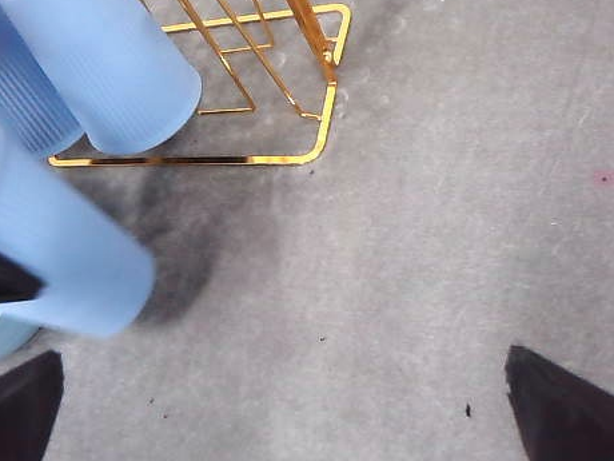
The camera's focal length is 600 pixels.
Q1. Pixel column 164, row 144: how much farther than pixel column 593, row 3? I need it in inches. Digits only.
A1. 2.9

Q2. does pixel column 505, row 210 sit further than 8 inches away from the lens
(yes/no)
A2. yes

Q3. Pixel column 518, row 63 to pixel column 505, row 210, how far? I need it in inches. Digits only.
A3. 3.7

Q4. Of the two, pixel column 216, row 254 and pixel column 294, row 393, which is closest to the camera?
A4. pixel column 294, row 393

Q5. how far between pixel column 118, row 404 and pixel column 216, row 254
I need it in inches. Digits only.
A5. 4.0

Q6. How much distance separates the camera from pixel column 518, row 63? I need it in inches. Digits only.
A6. 13.7

Q7. Find the distance between pixel column 118, row 404 and the camera. I need it in inches. Digits only.
A7. 13.5

Q8. If I drew a straight line from pixel column 164, row 144 to pixel column 593, row 3, how long would it be? I need it in inches. Digits only.
A8. 11.1

